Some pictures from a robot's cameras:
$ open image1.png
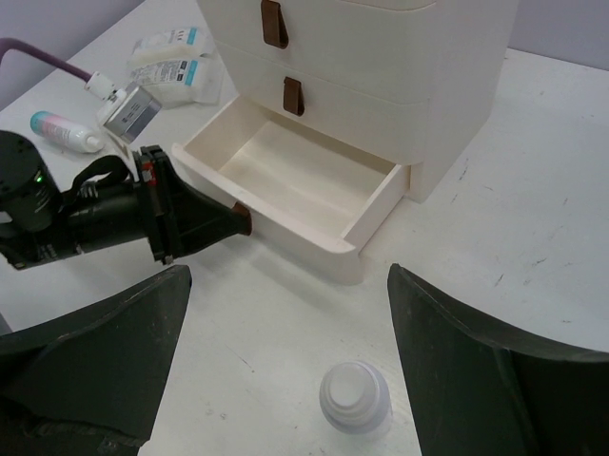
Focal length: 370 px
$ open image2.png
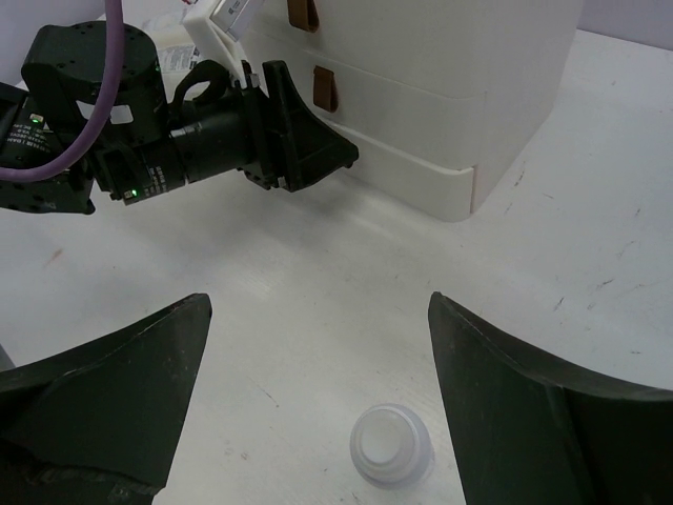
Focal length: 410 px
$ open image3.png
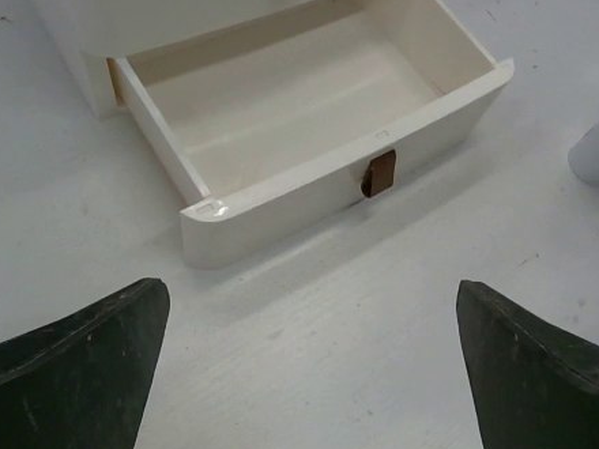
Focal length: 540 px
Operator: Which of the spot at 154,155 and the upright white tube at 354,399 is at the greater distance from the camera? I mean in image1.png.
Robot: Probably the spot at 154,155.
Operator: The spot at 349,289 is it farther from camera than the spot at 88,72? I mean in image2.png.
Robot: yes
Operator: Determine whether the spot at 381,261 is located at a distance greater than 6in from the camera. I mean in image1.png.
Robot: yes
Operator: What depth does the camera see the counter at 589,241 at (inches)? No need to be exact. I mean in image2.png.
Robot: It's 14in away.
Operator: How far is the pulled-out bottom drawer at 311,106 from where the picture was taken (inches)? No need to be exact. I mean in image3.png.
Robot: Roughly 17in.
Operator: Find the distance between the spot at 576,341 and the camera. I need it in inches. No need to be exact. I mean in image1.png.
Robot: Depth: 13in.
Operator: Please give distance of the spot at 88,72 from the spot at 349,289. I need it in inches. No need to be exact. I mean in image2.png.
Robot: 10in
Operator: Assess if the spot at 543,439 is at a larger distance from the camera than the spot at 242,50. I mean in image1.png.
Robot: no
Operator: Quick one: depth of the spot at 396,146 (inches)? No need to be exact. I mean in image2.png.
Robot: It's about 14in away.
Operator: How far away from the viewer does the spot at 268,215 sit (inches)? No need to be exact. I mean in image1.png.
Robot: Looks like 14in.
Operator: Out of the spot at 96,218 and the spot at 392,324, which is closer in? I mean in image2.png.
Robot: The spot at 392,324 is closer to the camera.
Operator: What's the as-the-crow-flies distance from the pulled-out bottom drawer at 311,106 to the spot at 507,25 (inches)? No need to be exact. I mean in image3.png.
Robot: 9in
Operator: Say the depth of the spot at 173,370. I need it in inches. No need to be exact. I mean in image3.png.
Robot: 13in, roughly.
